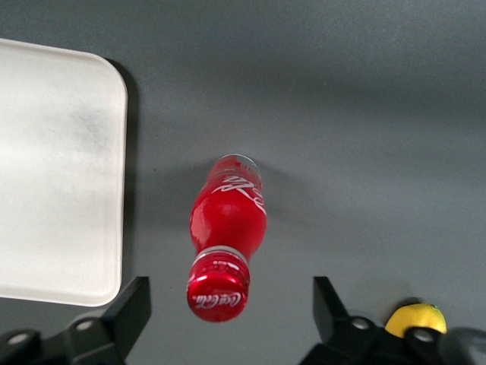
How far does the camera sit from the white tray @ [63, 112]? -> 27.3 centimeters
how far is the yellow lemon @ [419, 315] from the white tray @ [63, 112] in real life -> 42.3 centimeters
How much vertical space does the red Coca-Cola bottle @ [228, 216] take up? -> 18.2 centimeters
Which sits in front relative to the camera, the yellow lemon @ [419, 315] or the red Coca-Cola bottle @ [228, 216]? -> The red Coca-Cola bottle
